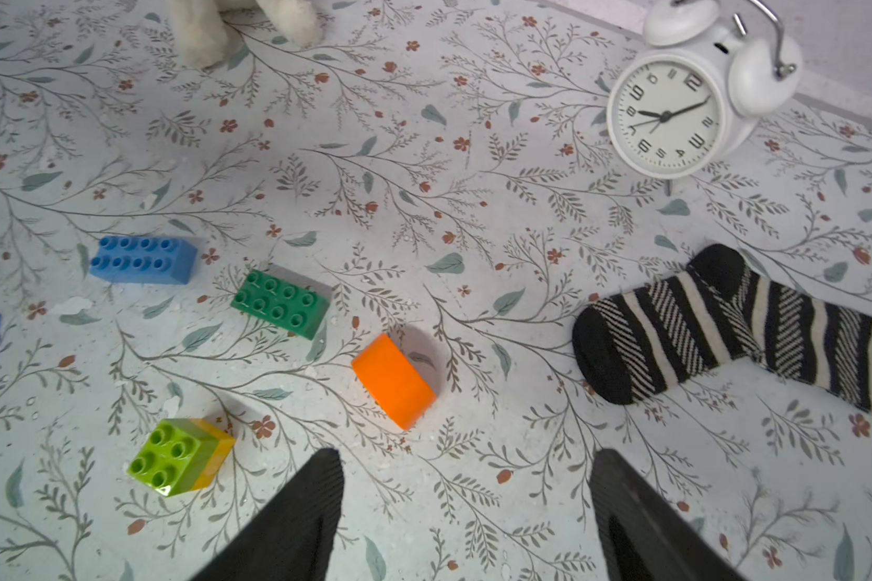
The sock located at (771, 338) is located 32 centimeters from the end effector's fingertips.
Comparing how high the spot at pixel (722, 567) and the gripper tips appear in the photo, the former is lower.
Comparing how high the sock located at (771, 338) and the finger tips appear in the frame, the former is higher.
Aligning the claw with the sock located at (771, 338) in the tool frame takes 25 centimeters right and 9 centimeters down.
